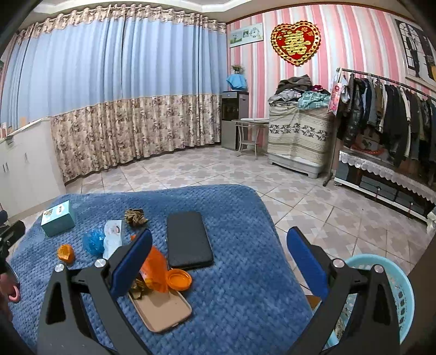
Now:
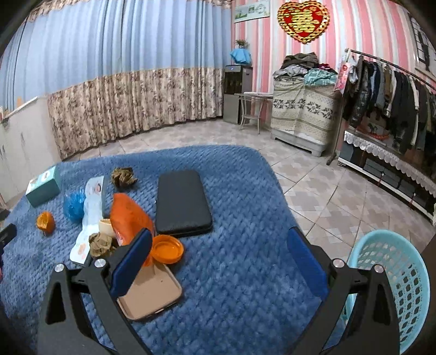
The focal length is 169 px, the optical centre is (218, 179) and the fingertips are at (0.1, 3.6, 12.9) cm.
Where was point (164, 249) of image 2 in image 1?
[177, 279]
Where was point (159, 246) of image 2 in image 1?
[172, 277]
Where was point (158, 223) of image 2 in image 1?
[170, 259]
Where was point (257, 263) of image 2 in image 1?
[248, 288]
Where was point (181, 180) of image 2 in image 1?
[186, 220]
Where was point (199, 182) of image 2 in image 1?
[201, 222]
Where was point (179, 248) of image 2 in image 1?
[188, 278]
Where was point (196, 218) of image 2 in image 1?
[200, 254]
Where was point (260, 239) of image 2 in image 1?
[251, 270]
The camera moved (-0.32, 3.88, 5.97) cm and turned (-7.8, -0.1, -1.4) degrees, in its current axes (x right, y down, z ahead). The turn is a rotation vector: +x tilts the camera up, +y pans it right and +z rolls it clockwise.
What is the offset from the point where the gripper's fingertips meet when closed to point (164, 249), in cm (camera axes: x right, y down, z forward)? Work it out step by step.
In image 1: (177, 279)
Lens distortion: too large to triangulate
Depth by eye ≈ 18.3 cm
Right of the camera ≈ -6.5 cm
Down from the camera ≈ 8.5 cm
From the fingertips = (right, down, depth) - fingertips = (-6.5, 8.5, 18.3) - (0.1, 3.6, 12.9) = (-6.6, 4.9, 5.4) cm
Between the fingers? no
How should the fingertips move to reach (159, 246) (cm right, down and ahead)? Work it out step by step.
In image 1: (172, 277)
Lens distortion: too large to triangulate
Depth by eye ≈ 18.5 cm
Right of the camera ≈ -7.3 cm
Down from the camera ≈ 8.2 cm
From the fingertips = (right, down, depth) - fingertips = (-7.3, 8.2, 18.5) - (0.1, 3.6, 12.9) = (-7.4, 4.6, 5.6) cm
Between the fingers? no
